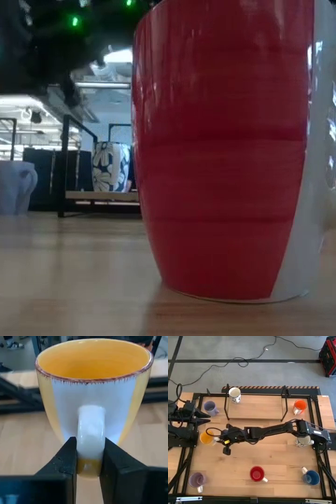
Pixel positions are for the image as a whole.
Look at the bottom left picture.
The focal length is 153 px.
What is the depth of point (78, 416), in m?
0.099
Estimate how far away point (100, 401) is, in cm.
9.2
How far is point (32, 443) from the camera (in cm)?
29.1
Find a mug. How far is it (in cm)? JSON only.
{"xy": [93, 392], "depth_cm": 8.8}
